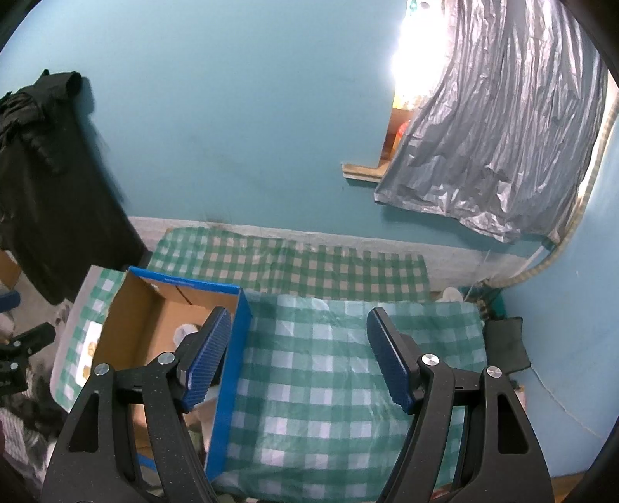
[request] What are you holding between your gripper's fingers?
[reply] Nothing, the gripper is empty.
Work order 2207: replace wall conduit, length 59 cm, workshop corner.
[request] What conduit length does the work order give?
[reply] The work order gives a conduit length of 59 cm.
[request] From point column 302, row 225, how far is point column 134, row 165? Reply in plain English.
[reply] As the crow flies, point column 302, row 225 to point column 134, row 165 is 28.4 in.
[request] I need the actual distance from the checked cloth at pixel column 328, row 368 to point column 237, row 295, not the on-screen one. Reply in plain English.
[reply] Point column 237, row 295 lies at a distance from the checked cloth at pixel column 328, row 368 of about 7.8 in.
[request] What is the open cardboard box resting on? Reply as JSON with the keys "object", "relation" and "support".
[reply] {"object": "open cardboard box", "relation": "on", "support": "green and white checked cloth"}
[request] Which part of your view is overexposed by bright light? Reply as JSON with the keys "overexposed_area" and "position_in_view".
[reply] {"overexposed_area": "window opening", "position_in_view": "top, right of centre"}
